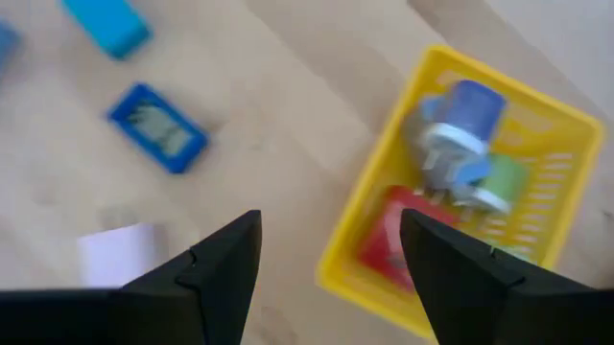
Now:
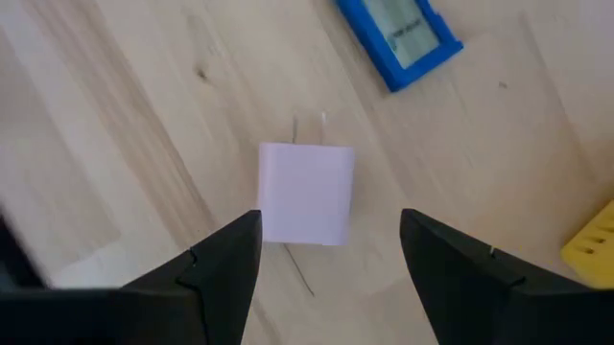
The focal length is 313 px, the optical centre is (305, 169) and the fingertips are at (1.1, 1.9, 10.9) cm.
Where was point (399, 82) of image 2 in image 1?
[176, 167]
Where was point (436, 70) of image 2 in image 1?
[203, 152]
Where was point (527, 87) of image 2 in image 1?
[275, 144]
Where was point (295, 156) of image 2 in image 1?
[102, 240]
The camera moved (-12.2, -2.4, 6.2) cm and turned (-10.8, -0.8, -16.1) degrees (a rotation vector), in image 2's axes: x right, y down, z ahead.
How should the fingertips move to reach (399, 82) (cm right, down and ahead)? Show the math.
Match in image 1: (176, 167)
Lens distortion: small
With the camera's turn undone = (176, 167) rotated by (10.8, 0.8, 16.1) degrees = (191, 72)
Parallax in x = 191 - 399 = -208 px
Pixels from centre = 191 - 305 = -114 px
Depth = (focal length * move right - pixels from centre * move ahead) / parallax = (313 * (-12.2) - (-114) * 6.2) / (-208) = (-3818.6 - (-706.8)) / (-208) = -3111.8 / (-208) = 15.0 cm
Right of the camera = (x - centre x) * depth / focal length = (399 - 305) * 15.0 / 313 = 4.5 cm
Down from the camera = (y - centre y) * depth / focal length = (82 - 169) * 15.0 / 313 = -4.2 cm
From the fingertips = (right, down, depth) - fingertips = (4.5, -4.2, 15.0) - (1.1, 1.9, 10.9) = (3.4, -6.1, 4.1) cm
Between the fingers? no
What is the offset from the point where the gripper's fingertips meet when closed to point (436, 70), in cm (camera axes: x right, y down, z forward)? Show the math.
Match in image 1: (203, 152)
Lens distortion: small
With the camera's turn undone = (203, 152) rotated by (10.8, 0.8, 16.1) degrees = (221, 64)
Parallax in x = 221 - 436 = -215 px
Pixels from centre = 221 - 305 = -84 px
Depth = (focal length * move right - pixels from centre * move ahead) / parallax = (313 * (-12.2) - (-84) * 6.2) / (-215) = (-3818.6 - (-520.8)) / (-215) = -3297.8 / (-215) = 15.3 cm
Right of the camera = (x - centre x) * depth / focal length = (436 - 305) * 15.3 / 313 = 6.4 cm
Down from the camera = (y - centre y) * depth / focal length = (70 - 169) * 15.3 / 313 = -4.8 cm
From the fingertips = (right, down, depth) - fingertips = (6.4, -4.8, 15.3) - (1.1, 1.9, 10.9) = (5.3, -6.7, 4.4) cm
Between the fingers? no
